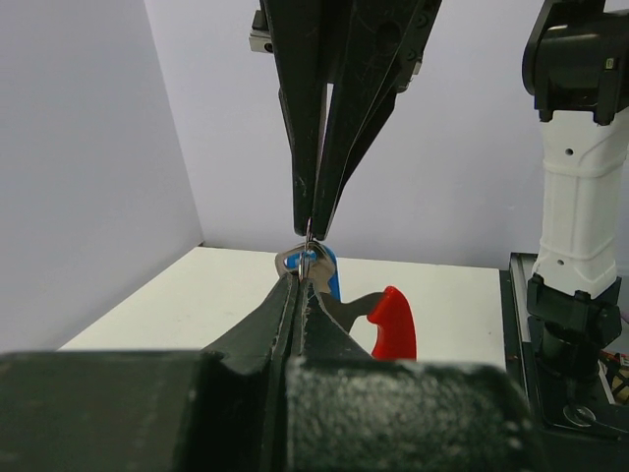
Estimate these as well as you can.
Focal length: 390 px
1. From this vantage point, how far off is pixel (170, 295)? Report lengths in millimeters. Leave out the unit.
781
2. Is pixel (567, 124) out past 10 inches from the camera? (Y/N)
Y
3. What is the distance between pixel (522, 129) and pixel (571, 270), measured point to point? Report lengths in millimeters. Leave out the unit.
355
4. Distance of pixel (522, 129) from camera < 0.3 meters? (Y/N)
N
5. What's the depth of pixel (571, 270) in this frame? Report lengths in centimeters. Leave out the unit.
39.8
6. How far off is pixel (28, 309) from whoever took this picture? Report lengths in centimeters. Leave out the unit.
62.7
